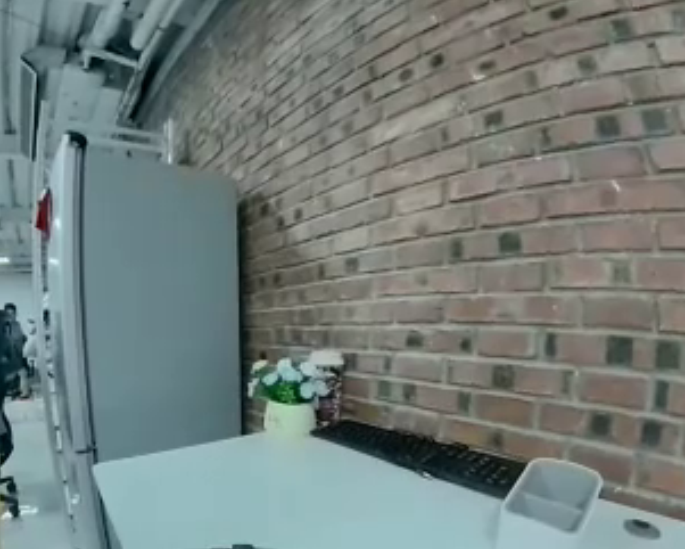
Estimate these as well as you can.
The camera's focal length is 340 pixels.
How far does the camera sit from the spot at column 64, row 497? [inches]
The spot at column 64, row 497 lies at roughly 34.0 inches from the camera.
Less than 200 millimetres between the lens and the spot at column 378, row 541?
no
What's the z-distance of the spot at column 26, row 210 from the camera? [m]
The depth of the spot at column 26, row 210 is 3.214 metres.
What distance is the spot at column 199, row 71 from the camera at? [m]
The camera sees the spot at column 199, row 71 at a depth of 1.527 metres.
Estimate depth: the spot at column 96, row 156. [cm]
The spot at column 96, row 156 appears at a camera distance of 77.5 centimetres.
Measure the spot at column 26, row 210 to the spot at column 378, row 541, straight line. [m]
As the crow flies, the spot at column 26, row 210 to the spot at column 378, row 541 is 4.944 metres.
